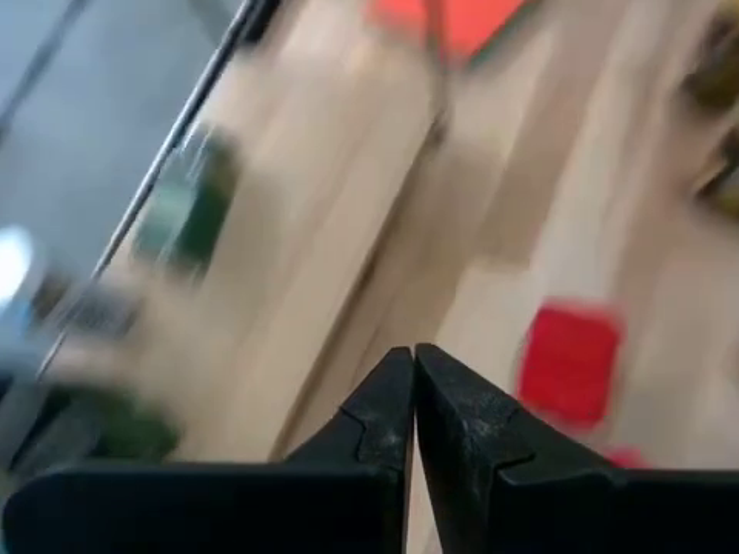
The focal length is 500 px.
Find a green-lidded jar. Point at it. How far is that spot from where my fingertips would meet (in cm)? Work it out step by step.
Where the fingertips would meet: at (407, 367), depth ≈ 11.0 cm
Green-lidded jar: at (177, 236), depth ≈ 36.0 cm
Forward = object depth - fingertip depth = 36.0 - 11.0 = 25.0 cm
Right of the fingertips ≈ -14.3 cm
Down from the fingertips ≈ -5.1 cm
Total distance = sqrt(forward^2 + right^2 + down^2) = sqrt(25.0^2 + (-14.3)^2 + (-5.1)^2) = 29.2 cm
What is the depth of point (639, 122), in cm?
38.8
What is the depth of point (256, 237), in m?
0.385
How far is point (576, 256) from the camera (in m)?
0.370
